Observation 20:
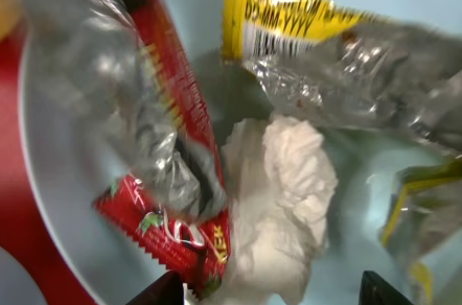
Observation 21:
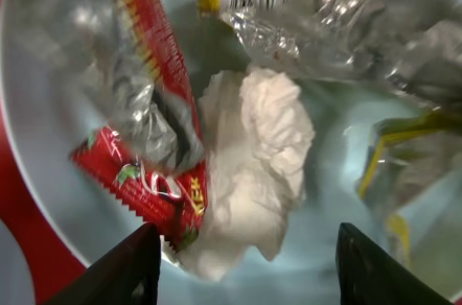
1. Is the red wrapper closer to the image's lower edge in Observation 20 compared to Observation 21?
Yes
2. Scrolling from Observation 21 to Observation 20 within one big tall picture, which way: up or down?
Up
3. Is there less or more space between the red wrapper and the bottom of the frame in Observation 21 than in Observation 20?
More
